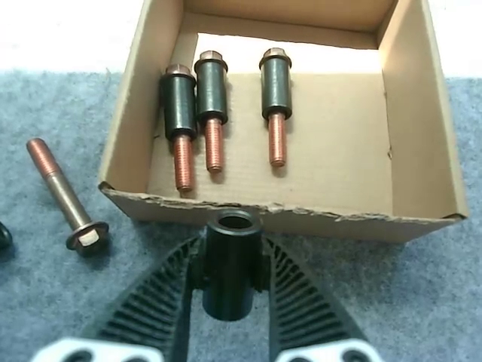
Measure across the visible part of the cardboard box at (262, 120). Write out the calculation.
True size ~ 15.4 cm
Edges: (112, 120), (450, 120)
Size in pixels = 450 - 112 = 338 px
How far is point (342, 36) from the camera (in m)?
0.241
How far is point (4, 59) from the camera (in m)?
0.214
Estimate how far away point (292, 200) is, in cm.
19.3
